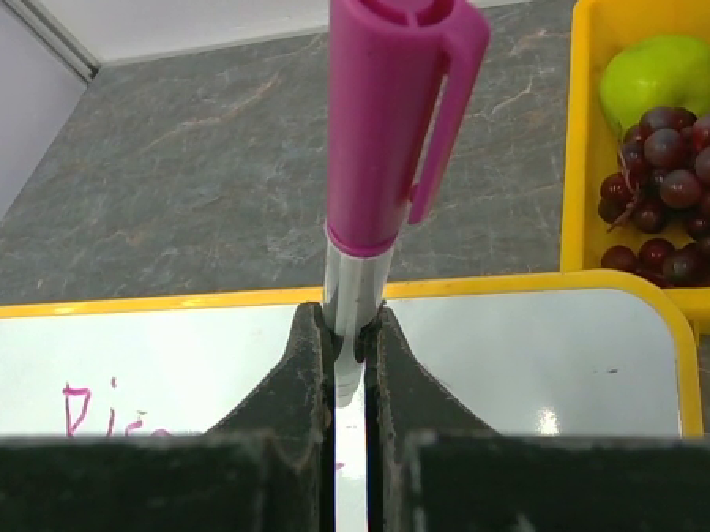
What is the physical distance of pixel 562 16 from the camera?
1.659 ft

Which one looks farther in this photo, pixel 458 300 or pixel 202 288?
pixel 202 288

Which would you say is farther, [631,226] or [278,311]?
[631,226]

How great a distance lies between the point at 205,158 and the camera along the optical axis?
24.58 inches

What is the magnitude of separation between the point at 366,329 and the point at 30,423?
24.0 centimetres

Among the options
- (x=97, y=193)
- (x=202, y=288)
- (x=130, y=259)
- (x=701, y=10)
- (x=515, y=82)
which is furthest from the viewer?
(x=97, y=193)

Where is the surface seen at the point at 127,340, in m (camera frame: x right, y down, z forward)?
(-0.099, 0.032, 0.268)

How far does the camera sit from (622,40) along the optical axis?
42.8cm

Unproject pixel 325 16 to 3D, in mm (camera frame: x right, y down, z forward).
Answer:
(-32, -278, 677)

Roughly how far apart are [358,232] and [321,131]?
496mm

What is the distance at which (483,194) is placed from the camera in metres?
0.448

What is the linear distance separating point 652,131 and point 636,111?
0.034 meters

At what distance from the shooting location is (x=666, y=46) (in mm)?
358

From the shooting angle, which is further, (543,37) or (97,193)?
(97,193)

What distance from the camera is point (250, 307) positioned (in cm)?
24.4

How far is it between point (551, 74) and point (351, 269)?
441 mm

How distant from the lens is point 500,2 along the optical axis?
554 mm

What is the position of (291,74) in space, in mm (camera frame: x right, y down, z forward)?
(-66, -198, 634)

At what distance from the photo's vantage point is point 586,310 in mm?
195

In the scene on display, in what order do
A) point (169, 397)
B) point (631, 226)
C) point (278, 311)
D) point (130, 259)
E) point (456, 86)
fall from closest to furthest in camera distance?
point (456, 86)
point (278, 311)
point (169, 397)
point (631, 226)
point (130, 259)

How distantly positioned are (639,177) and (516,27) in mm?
245

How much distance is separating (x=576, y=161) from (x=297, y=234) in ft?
0.781

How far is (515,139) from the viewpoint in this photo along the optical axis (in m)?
0.462
